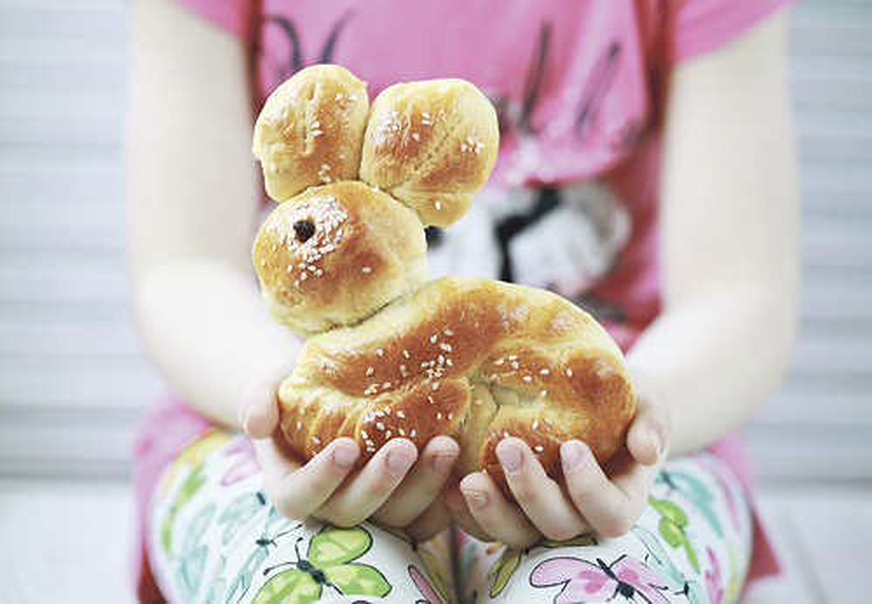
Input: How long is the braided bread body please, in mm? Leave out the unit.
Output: 135
